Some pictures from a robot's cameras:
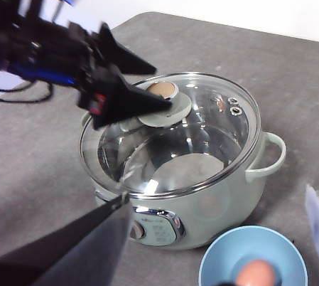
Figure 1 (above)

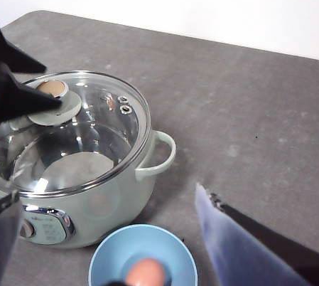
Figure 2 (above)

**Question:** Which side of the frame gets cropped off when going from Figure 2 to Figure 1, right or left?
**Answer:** right

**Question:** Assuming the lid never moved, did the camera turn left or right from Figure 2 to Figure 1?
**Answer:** left

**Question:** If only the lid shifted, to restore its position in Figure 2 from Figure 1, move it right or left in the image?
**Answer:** left

